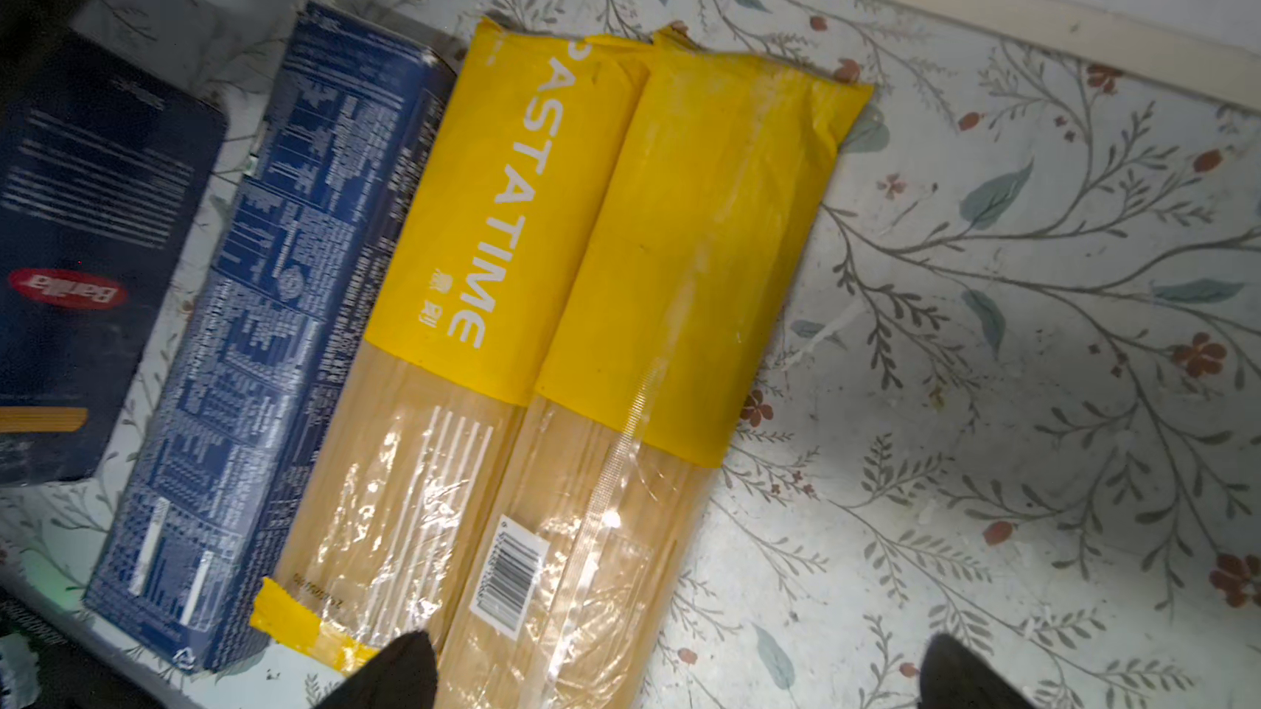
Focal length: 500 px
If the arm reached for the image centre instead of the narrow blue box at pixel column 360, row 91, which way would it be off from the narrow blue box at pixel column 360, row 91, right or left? right
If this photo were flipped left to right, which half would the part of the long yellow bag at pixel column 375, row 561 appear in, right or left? right
